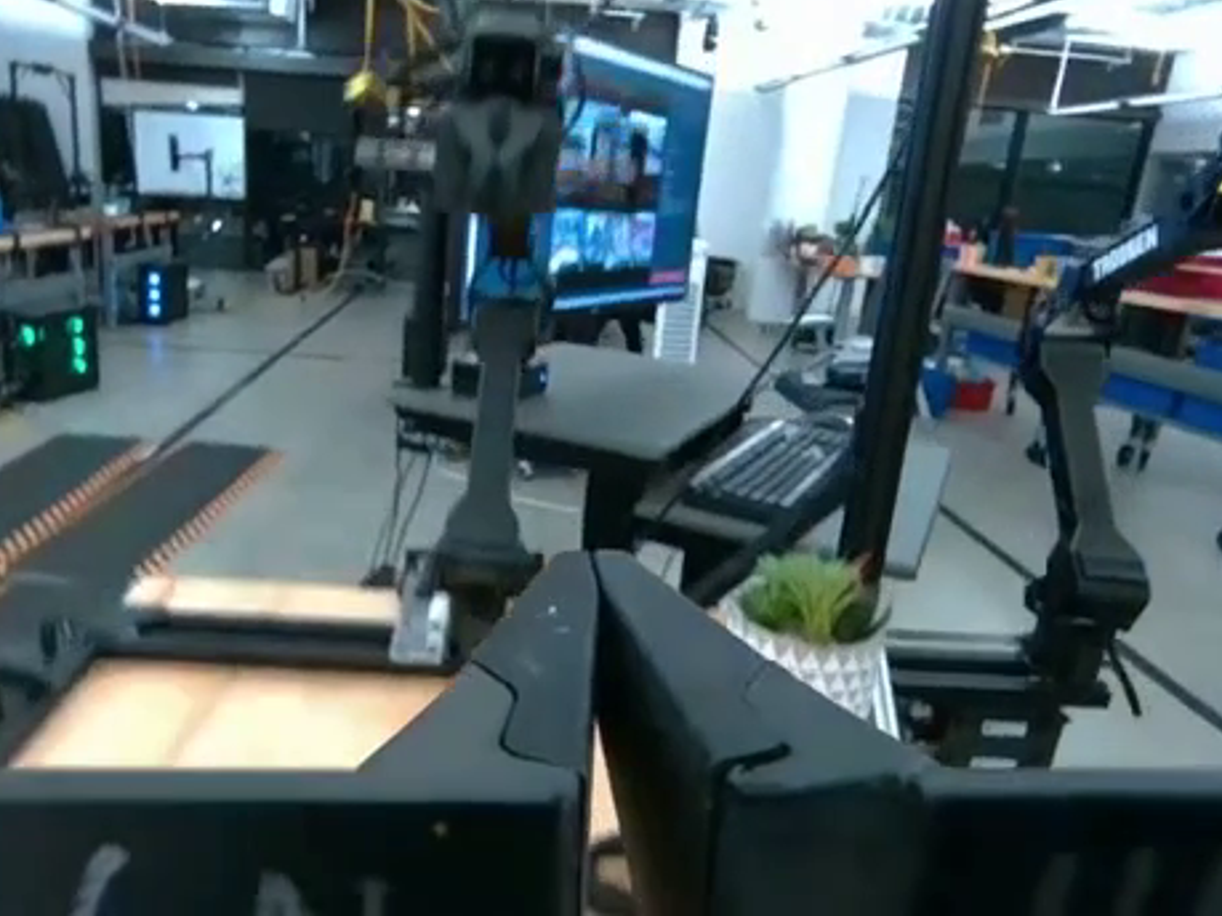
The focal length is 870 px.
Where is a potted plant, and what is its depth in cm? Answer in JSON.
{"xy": [808, 613], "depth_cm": 73.2}
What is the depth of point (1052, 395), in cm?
96.3
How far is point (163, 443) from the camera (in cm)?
414.1
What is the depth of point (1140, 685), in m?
2.77
